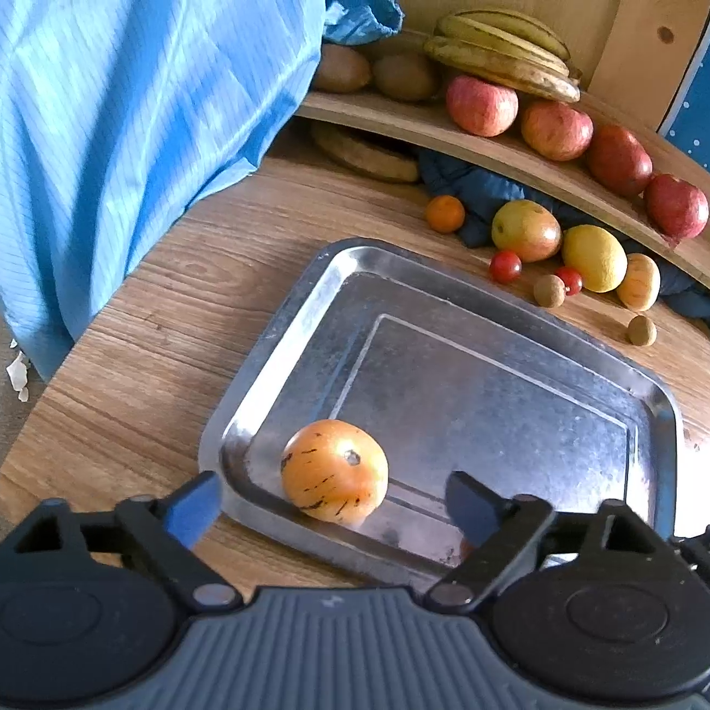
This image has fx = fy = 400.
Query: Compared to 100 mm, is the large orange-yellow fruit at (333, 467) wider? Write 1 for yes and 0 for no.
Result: 0
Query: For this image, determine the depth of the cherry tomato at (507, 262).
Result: In this image, the depth of the cherry tomato at (507, 262) is roughly 265 mm.
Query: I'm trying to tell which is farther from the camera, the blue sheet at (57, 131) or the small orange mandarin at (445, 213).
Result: Comparing the blue sheet at (57, 131) with the small orange mandarin at (445, 213), the object at greater depth is the small orange mandarin.
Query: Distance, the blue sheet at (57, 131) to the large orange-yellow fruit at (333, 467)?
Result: In the real scene, the blue sheet at (57, 131) and the large orange-yellow fruit at (333, 467) are separated by 244 mm, point to point.
